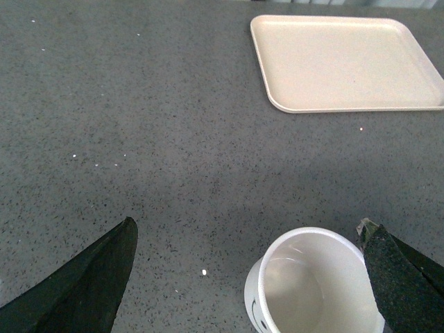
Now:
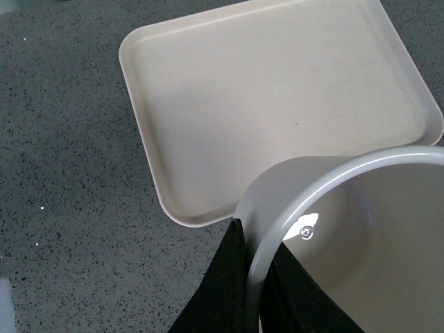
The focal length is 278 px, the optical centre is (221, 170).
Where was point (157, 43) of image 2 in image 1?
[271, 27]
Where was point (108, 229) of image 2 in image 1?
[230, 103]
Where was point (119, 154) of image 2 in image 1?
[242, 71]
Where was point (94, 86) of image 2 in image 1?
[230, 38]
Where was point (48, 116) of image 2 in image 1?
[202, 45]
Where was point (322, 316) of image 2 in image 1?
on the gripper
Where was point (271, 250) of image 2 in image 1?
on the gripper
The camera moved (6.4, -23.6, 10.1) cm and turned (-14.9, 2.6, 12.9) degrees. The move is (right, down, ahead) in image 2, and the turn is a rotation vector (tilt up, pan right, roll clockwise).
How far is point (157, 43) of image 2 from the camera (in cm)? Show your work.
In image 1: (271, 27)
Lens distortion: small
Without the rotation = (271, 27) rotated by (14.9, -2.6, -12.9) degrees = (218, -88)
Disparity in y = -88 − 43 = -131 px
Pixels from centre = -88 − 170 = -258 px
Depth = (focal length × move down − pixels from centre × move ahead) ÷ disparity = (278 × (-23.6) − (-258) × 10.1) ÷ (-131) = (-6560.8 − (-2605.8)) ÷ (-131) = -3955 ÷ (-131) = 30.2 cm
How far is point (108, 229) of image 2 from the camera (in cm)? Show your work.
In image 1: (230, 103)
Lens distortion: small
Without the rotation = (230, 103) rotated by (14.9, -2.6, -12.9) degrees = (192, 21)
Disparity in y = 21 − 229 = -208 px
Pixels from centre = 21 − 170 = -149 px
Depth = (focal length × move down − pixels from centre × move ahead) ÷ disparity = (278 × (-23.6) − (-149) × 10.1) ÷ (-208) = (-6560.8 − (-1504.9)) ÷ (-208) = -5055.9 ÷ (-208) = 24.3 cm
